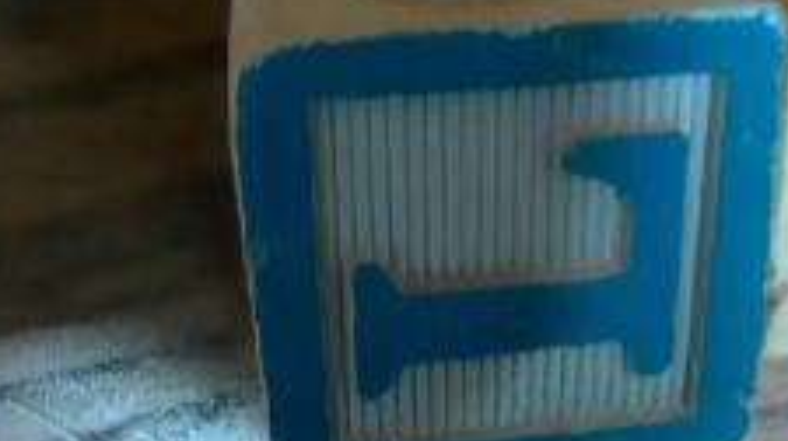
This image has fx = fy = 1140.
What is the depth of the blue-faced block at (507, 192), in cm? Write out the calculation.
True span ~ 2.9 cm
Edges: (241, 210), (772, 175)
Span in pixels = sqrt((772 - 241)**2 + (210 - 175)**2) = 532 px
Distance = focal length * true span / span in pixels = 1140 * 2.9 / 532 = 6.2 cm
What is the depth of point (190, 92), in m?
0.090
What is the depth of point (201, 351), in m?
0.099
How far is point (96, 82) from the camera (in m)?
0.088
